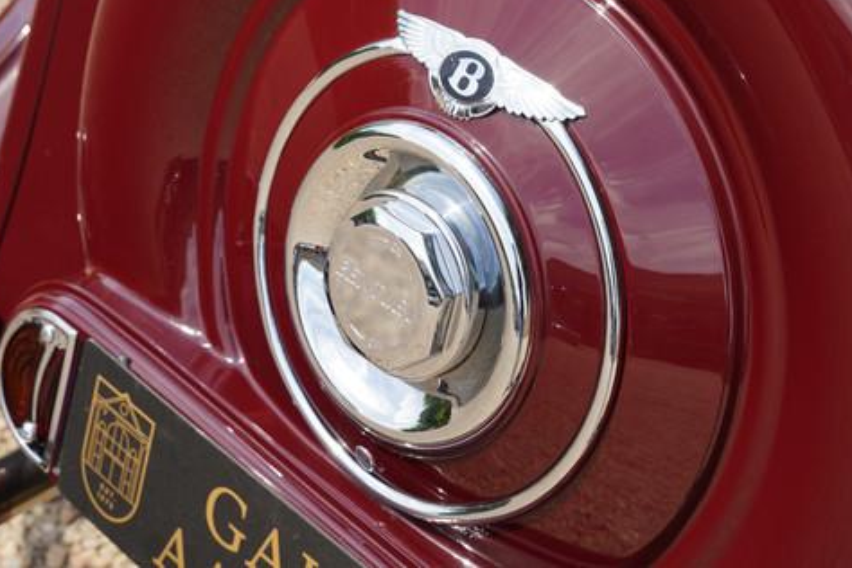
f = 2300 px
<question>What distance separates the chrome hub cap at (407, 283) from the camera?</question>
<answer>It's about 1.54m away.</answer>
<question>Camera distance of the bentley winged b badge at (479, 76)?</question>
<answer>1.53m from the camera.</answer>
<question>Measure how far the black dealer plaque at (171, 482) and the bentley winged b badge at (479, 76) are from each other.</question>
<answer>Around 0.43m.</answer>
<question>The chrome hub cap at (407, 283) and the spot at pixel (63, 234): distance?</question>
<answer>About 0.45m.</answer>
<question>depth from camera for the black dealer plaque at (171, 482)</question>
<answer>The camera is 1.73m from the black dealer plaque at (171, 482).</answer>
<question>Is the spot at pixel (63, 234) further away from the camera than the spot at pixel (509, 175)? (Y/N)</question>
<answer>Y</answer>
